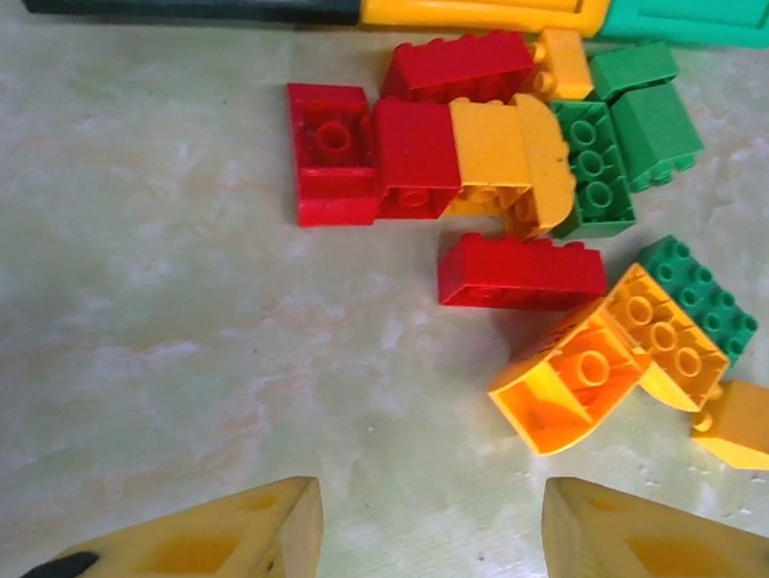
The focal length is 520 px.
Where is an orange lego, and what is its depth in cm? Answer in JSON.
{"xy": [749, 424], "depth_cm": 23.2}
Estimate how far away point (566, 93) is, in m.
0.24
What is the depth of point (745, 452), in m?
0.23
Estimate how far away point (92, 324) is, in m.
0.19
